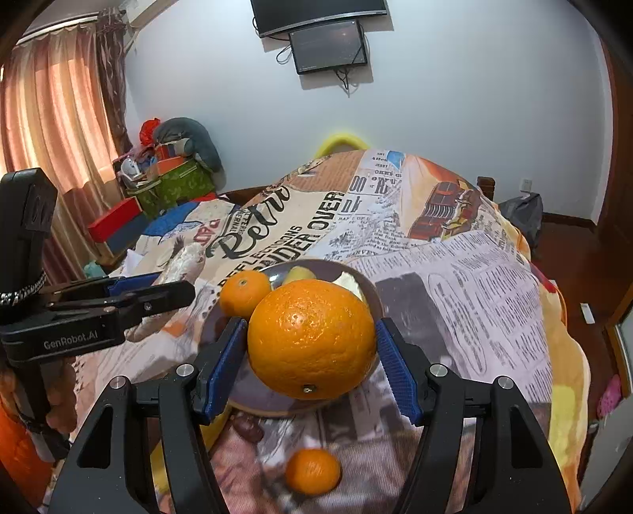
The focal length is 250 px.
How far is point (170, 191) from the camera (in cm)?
134.1
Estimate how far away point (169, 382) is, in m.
0.065
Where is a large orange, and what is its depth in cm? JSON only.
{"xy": [311, 332], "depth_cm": 9.8}
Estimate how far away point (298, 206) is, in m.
0.522
